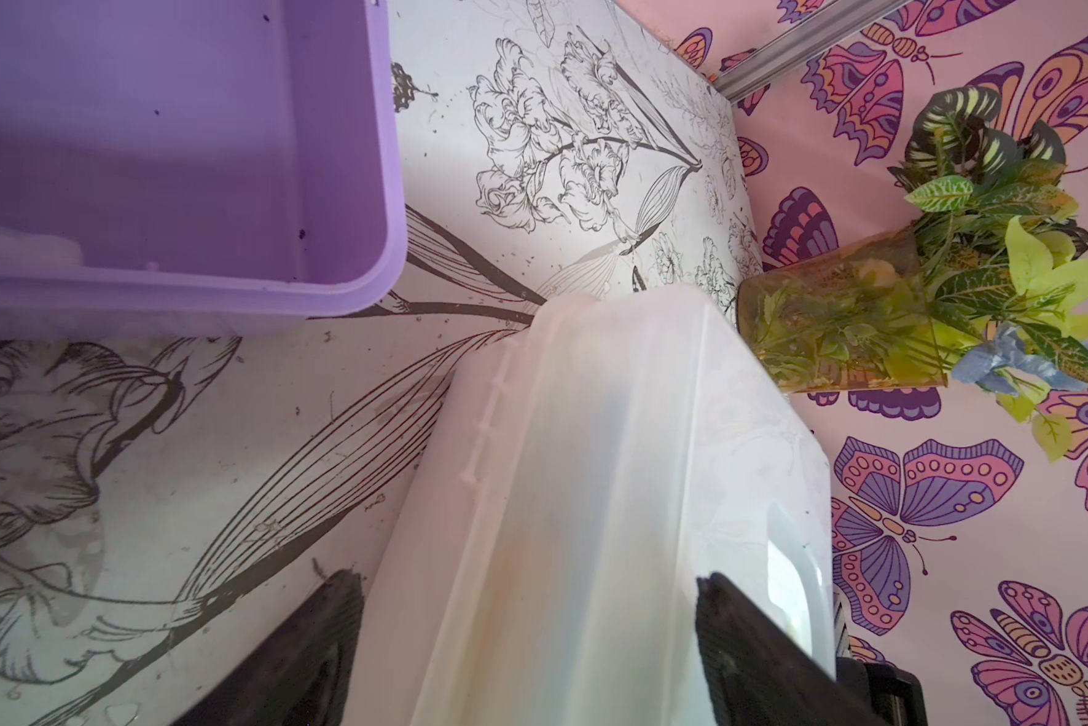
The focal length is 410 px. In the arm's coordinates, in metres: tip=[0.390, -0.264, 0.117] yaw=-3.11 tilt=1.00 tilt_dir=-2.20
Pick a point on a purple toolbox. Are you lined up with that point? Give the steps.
Purple toolbox: pixel (172, 145)
Going straight down, the gripper lands at: (355, 546)
Error right in the image ≈ -0.080 m
Error up in the image ≈ 0.132 m
Image right, in the arm's axes = (cos(yaw), sin(yaw)) = (cos(-3.11), sin(-3.11)) = (-1.000, -0.032)
Image up, in the arm's axes = (-sin(yaw), cos(yaw)) = (0.032, -1.000)
Move = error right × image right + error up × image up = -0.080 × (-1.000, -0.032) + 0.132 × (0.032, -1.000) = (0.084, -0.129) m
Goal = tip + move = (0.390, -0.264) + (0.084, -0.129) = (0.474, -0.393) m
Length of the move = √(0.084² + (-0.129)²) = 0.154 m
Lined up (within 0.02 m)? 0.154 ≥ 0.02, so no
